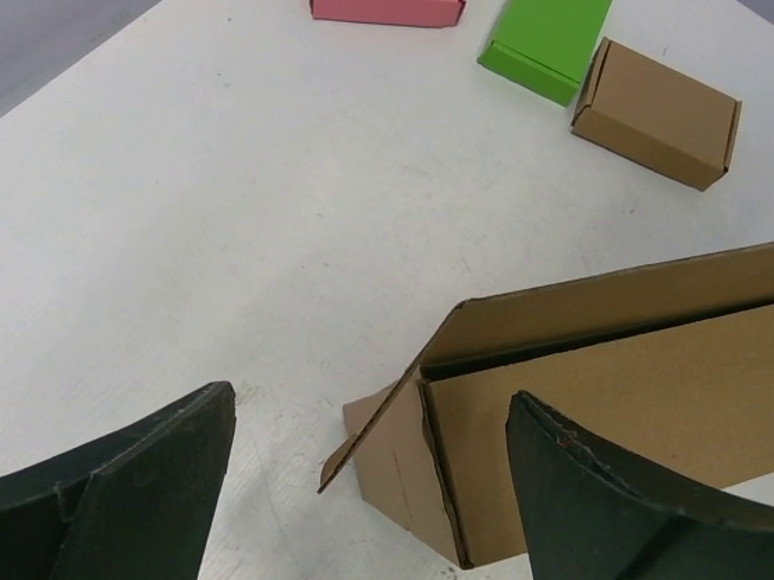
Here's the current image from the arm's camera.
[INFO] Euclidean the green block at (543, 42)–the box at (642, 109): 3.9 inches
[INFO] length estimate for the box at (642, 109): 5.3 inches
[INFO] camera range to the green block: 18.0 inches
